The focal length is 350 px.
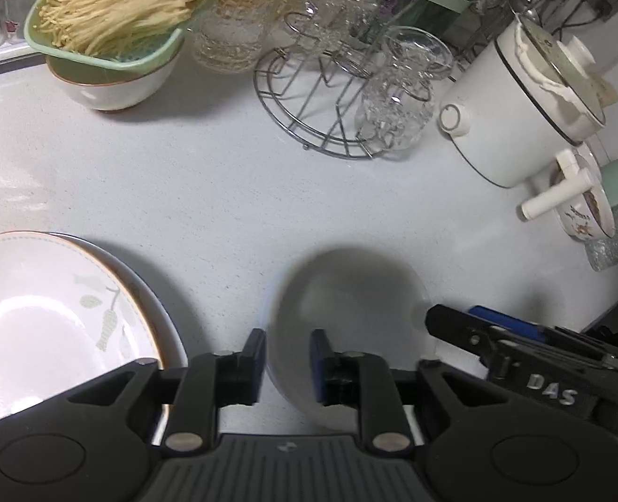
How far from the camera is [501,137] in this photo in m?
0.35

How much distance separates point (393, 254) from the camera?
1.032 feet

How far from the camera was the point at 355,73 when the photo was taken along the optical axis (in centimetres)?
37.8

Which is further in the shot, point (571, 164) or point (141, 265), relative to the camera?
point (571, 164)

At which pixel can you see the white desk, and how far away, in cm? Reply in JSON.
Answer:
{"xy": [196, 187], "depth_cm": 26.6}

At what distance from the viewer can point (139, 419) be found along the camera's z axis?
0.230 feet

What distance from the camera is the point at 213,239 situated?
257 mm

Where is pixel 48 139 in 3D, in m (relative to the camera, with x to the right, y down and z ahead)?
(-0.221, -0.097, 0.229)

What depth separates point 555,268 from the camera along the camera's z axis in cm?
42.6

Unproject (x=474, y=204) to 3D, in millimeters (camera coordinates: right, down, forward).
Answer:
(199, -55, 389)

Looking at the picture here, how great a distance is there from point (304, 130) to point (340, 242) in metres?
0.12

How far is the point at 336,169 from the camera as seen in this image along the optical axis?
32.4 centimetres

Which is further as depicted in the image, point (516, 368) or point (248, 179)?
point (248, 179)

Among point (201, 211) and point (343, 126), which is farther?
point (343, 126)

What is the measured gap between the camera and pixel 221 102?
1.000ft

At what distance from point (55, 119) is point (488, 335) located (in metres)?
0.36

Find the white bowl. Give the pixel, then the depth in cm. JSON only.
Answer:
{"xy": [351, 318], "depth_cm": 27.6}

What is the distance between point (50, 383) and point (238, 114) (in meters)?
0.27

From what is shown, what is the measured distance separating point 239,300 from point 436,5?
43.2 cm
